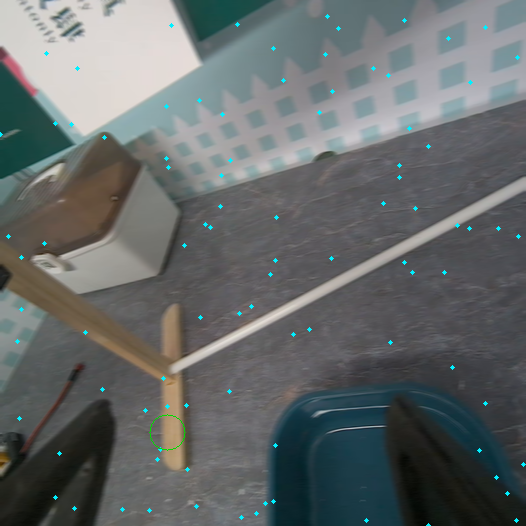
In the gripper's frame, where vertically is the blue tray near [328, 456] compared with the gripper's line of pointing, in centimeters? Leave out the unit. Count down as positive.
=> +20
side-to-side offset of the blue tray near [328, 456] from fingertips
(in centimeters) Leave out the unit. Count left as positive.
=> -7
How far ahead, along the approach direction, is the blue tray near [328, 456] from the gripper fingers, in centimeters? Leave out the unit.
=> 11
